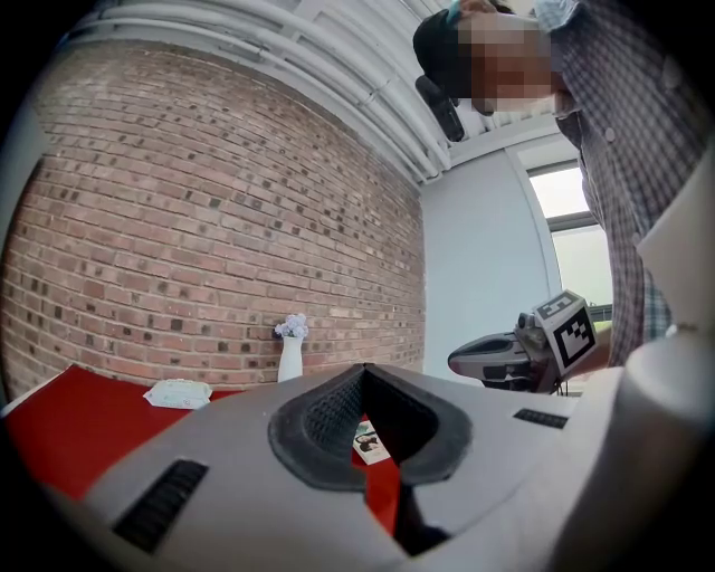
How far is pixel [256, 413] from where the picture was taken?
From the lens, pixel [256, 413] is about 49 mm away.
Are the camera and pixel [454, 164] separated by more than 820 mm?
Yes
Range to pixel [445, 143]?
The estimated depth of pixel [445, 143] from the camera is 1397 mm.
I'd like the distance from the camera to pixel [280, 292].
From the viewpoint of this photo, pixel [280, 292] is 675 mm away.
